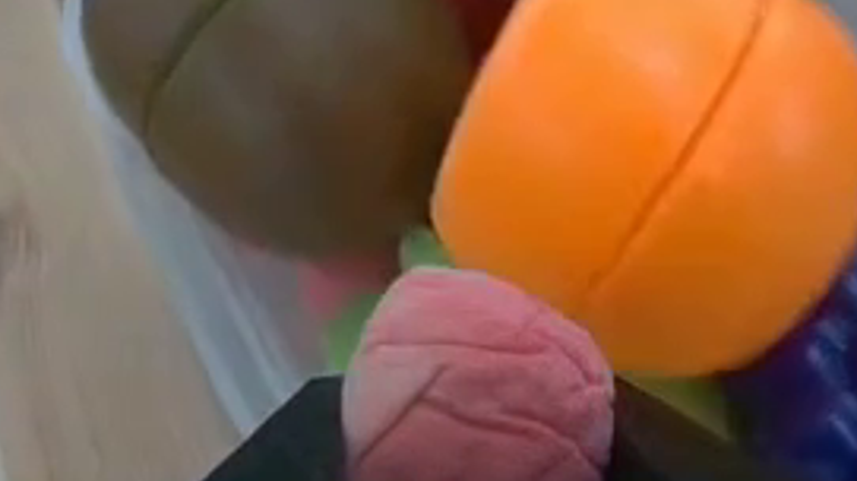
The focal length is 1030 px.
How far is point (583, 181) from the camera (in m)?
0.109
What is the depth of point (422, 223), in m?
0.150
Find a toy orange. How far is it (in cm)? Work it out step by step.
Location: (665, 156)
Opposite edges: (500, 40), (840, 265)
Span in the image = sqrt((840 - 500)**2 + (265 - 40)**2) = 408 px
Physical span ~ 4.5 cm
Distance = focal length * physical span / span in the image = 1030 * 4.5 / 408 = 11.4 cm
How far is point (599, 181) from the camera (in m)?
0.108
